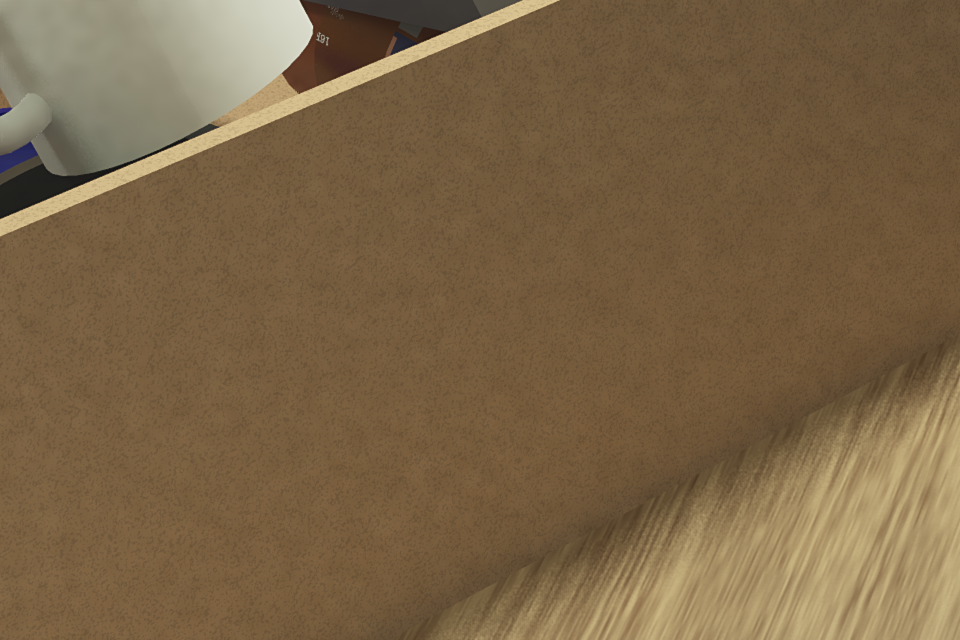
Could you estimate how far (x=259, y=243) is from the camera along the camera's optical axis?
93.2 cm

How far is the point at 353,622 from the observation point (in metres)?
1.012

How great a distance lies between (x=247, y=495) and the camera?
964 millimetres

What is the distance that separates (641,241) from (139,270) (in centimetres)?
17.8

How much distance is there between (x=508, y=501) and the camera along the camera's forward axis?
103.7 cm

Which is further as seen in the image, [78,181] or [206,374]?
[78,181]

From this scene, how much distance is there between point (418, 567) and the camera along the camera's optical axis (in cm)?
102.2

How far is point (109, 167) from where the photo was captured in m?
1.029

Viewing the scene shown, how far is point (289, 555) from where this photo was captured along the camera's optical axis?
984mm

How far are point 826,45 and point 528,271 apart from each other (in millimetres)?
117

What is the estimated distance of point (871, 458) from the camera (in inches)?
43.23

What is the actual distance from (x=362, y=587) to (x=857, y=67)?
207mm

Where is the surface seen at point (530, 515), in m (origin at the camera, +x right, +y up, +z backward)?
(0.014, -0.054, -1.046)

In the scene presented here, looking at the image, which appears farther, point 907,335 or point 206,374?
point 907,335

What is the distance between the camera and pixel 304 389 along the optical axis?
96.4 cm

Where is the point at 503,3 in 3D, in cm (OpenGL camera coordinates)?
(0.7, 9.2, -109.8)

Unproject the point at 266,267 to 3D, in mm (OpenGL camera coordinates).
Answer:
(-53, 13, -937)

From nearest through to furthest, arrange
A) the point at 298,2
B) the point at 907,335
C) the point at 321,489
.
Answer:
the point at 321,489 → the point at 298,2 → the point at 907,335

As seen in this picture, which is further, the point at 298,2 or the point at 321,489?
the point at 298,2

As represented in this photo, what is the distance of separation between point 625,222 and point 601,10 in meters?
0.068

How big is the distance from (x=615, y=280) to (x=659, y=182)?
1.15 inches

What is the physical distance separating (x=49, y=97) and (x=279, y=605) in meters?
0.153

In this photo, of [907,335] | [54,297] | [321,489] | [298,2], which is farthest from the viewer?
[907,335]
